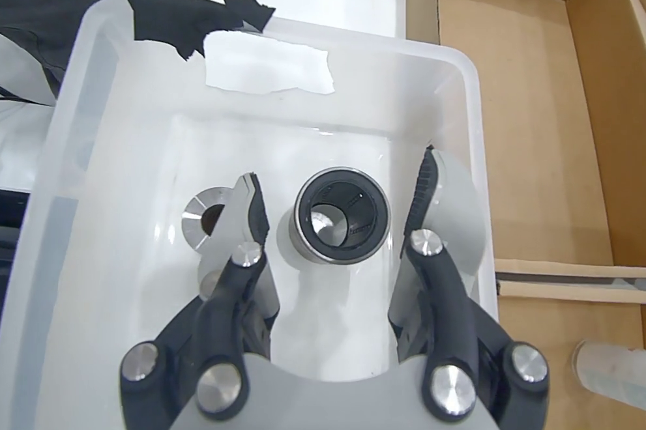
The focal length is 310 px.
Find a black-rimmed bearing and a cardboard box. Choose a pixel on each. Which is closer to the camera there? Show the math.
Black-rimmed bearing: at (341, 209), depth ≈ 18.8 cm
Cardboard box: at (613, 176), depth ≈ 28.0 cm
Comparison: 18.8 < 28.0
Answer: black-rimmed bearing
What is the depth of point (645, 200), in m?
0.252
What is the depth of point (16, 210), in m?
0.426
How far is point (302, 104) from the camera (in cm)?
22.2
